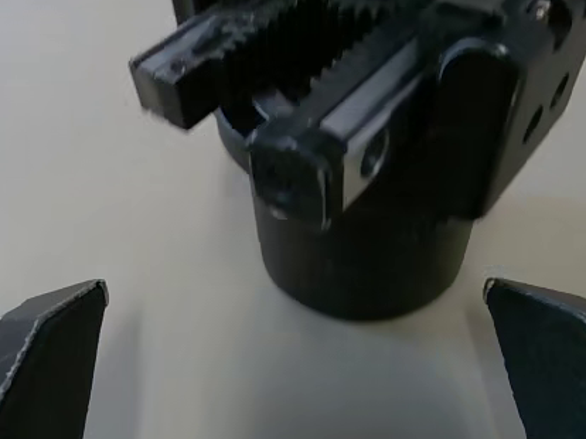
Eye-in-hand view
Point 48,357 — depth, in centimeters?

7.1

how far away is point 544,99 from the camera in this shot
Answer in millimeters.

75

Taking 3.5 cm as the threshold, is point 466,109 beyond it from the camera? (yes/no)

Yes.

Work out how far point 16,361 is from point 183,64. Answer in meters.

0.041

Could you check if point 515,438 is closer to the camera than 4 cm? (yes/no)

No.

